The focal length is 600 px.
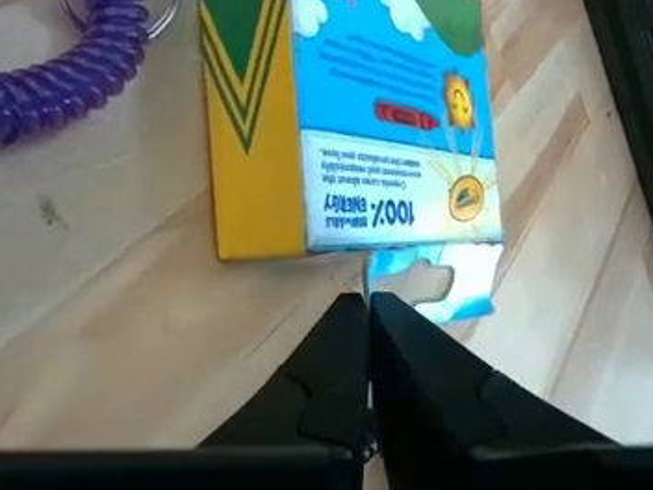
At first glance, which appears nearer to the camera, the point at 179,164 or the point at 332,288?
the point at 179,164

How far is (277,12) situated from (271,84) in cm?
1.2

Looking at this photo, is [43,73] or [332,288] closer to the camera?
[43,73]

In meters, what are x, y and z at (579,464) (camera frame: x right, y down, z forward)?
(0.016, 0.014, 0.038)

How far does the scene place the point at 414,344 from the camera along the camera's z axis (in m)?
0.084

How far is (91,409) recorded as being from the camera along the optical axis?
78 mm

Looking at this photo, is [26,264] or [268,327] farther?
[268,327]

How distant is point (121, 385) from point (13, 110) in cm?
3.8

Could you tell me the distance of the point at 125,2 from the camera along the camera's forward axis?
0.084m

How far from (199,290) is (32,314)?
0.081 ft

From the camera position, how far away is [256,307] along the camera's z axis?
0.099 m

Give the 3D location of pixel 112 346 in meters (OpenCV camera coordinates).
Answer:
(-0.029, 0.013, 0.081)

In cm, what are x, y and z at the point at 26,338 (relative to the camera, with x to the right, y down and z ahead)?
(-3.6, 1.1, 7.3)

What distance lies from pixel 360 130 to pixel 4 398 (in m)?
0.064

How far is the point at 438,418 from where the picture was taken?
6.6cm

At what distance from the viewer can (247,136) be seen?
0.310ft

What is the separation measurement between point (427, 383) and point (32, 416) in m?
0.048

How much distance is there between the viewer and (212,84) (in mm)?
98

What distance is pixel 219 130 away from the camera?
9.7 centimetres

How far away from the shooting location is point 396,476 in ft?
0.286
